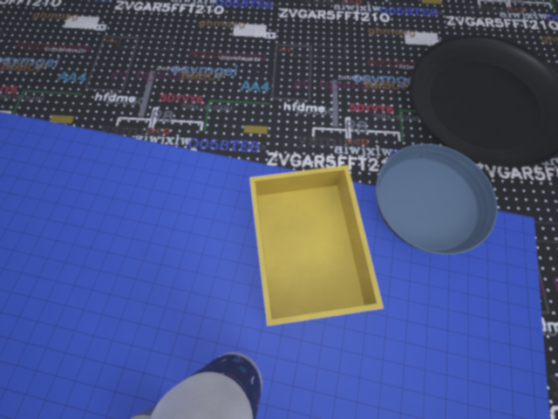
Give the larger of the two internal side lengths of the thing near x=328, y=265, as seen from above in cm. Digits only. 11.1
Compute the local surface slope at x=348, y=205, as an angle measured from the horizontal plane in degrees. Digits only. 89
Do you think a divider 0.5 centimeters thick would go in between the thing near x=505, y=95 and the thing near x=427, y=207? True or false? True.
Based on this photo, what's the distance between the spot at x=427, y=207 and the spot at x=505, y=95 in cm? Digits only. 17.3
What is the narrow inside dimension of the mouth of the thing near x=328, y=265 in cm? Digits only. 7.8
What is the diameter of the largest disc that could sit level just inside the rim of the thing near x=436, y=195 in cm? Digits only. 10.3
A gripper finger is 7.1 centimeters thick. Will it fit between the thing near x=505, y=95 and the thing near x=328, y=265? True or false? True.
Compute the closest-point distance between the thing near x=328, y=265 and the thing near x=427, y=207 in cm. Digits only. 2.3
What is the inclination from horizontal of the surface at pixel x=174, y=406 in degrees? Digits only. 71
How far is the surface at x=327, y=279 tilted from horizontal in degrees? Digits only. 0
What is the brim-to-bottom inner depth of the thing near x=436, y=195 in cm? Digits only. 1.7
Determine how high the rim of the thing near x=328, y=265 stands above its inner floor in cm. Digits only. 3.3
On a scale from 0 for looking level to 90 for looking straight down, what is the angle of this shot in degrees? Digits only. 70
